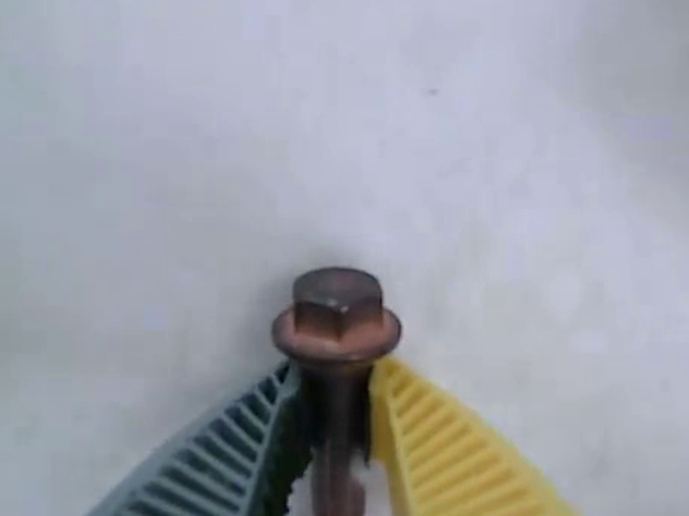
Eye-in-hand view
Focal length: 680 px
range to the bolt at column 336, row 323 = 4.2 inches
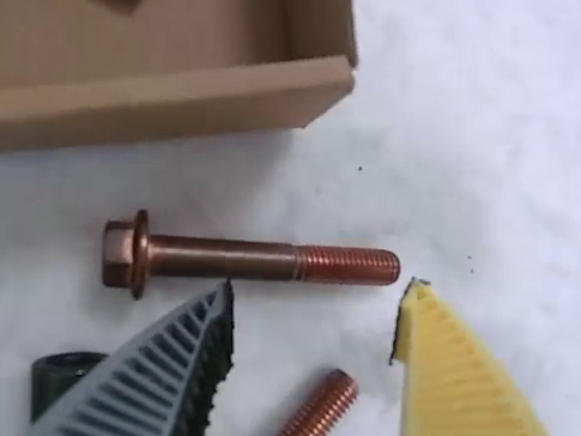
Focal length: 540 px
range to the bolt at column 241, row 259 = 5.2 inches
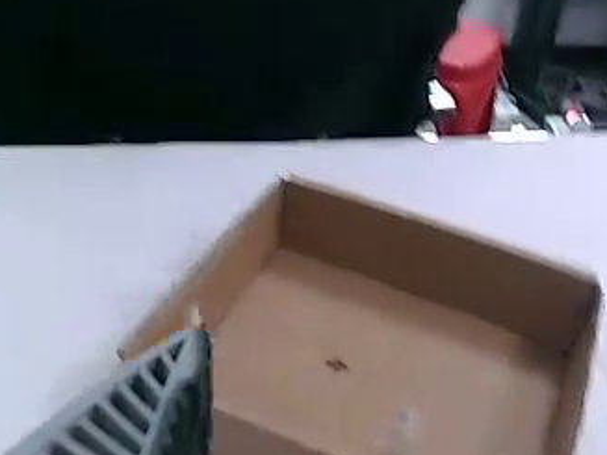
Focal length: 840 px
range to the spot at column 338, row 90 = 29.2 inches
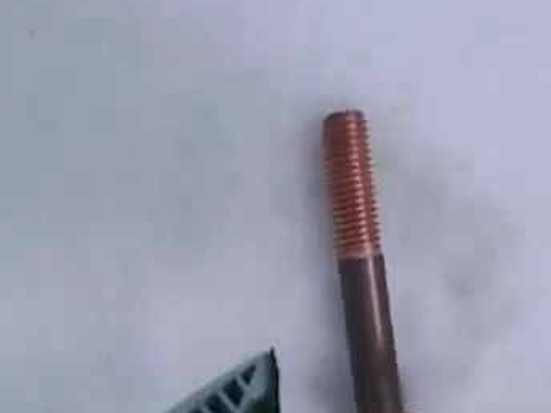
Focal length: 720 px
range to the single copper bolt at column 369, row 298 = 5.8 inches
